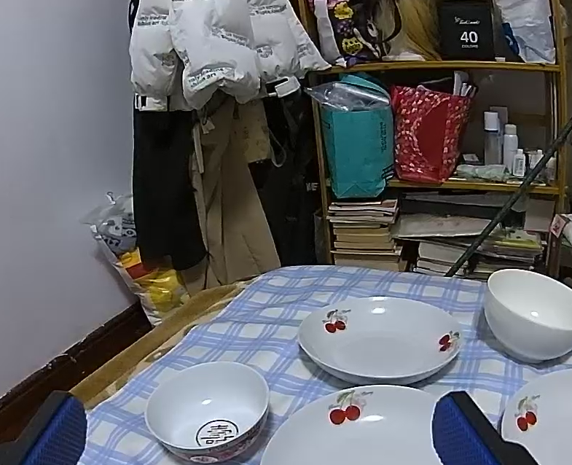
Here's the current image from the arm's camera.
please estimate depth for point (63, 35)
111.2 centimetres.

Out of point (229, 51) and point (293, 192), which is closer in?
Point (229, 51).

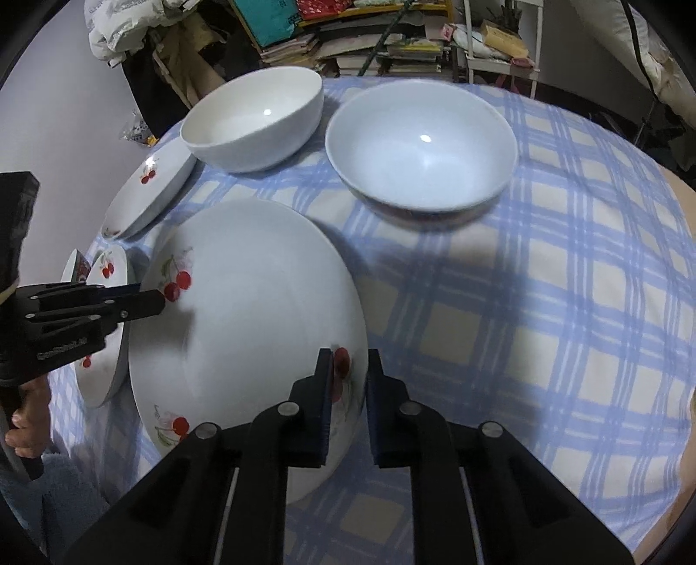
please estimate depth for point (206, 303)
17.2 centimetres.

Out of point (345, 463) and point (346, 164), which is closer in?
Point (345, 463).

